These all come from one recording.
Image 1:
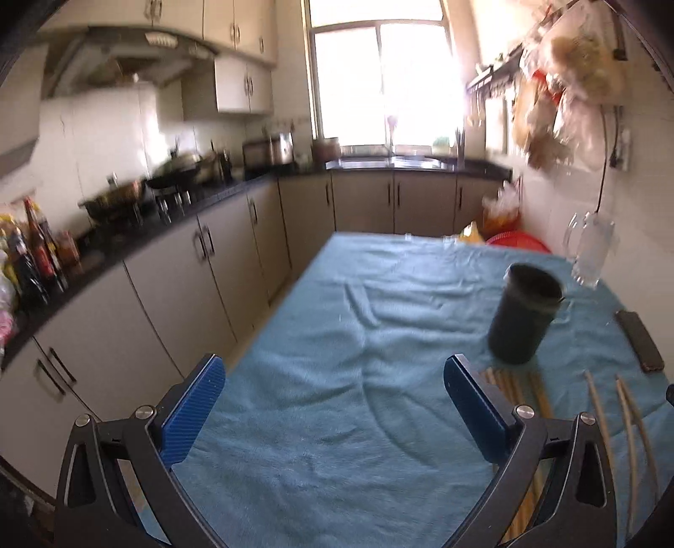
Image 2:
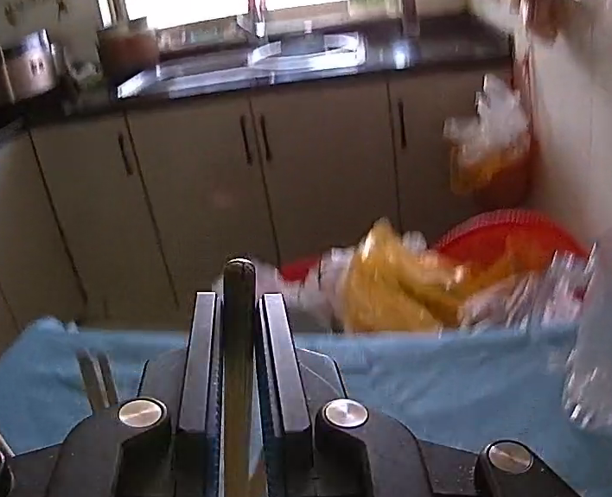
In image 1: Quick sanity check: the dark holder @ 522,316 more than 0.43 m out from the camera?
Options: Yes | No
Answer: No
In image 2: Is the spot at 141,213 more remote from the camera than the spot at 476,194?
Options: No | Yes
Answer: Yes
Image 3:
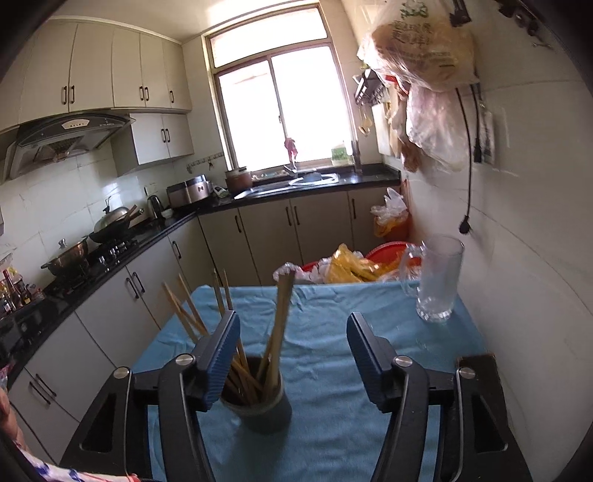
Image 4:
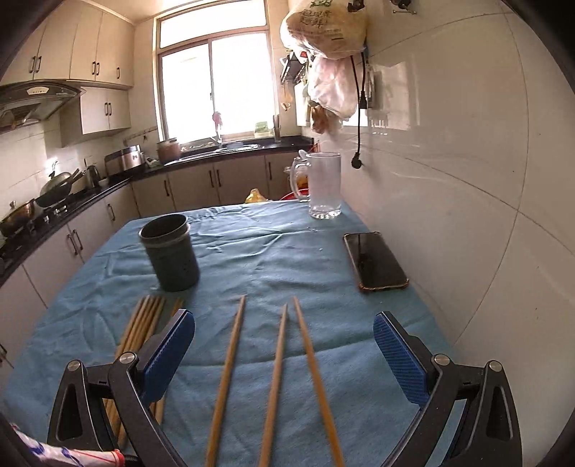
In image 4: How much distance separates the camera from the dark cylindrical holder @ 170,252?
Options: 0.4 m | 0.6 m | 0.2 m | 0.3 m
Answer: 0.3 m
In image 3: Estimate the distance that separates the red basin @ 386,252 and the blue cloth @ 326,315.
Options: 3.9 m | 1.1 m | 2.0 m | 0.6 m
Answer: 0.6 m
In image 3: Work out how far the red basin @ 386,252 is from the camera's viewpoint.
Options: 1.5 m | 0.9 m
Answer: 0.9 m
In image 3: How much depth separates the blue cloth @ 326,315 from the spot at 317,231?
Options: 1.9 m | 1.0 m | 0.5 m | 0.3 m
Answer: 1.0 m
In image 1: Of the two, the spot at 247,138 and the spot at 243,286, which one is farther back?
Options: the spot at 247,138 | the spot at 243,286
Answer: the spot at 247,138
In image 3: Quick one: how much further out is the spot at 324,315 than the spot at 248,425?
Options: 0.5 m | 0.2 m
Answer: 0.2 m
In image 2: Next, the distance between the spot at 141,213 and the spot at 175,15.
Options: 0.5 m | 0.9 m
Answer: 0.9 m
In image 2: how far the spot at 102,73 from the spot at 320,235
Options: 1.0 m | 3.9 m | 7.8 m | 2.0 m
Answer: 1.0 m
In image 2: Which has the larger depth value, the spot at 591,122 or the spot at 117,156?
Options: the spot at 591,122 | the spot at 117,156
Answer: the spot at 117,156
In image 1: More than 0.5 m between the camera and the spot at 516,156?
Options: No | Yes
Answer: Yes
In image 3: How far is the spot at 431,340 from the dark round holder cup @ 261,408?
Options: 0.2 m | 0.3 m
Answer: 0.3 m
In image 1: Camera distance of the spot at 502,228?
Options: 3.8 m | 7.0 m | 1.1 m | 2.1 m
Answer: 1.1 m
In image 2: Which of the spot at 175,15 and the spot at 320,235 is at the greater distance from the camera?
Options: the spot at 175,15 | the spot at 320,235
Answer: the spot at 175,15
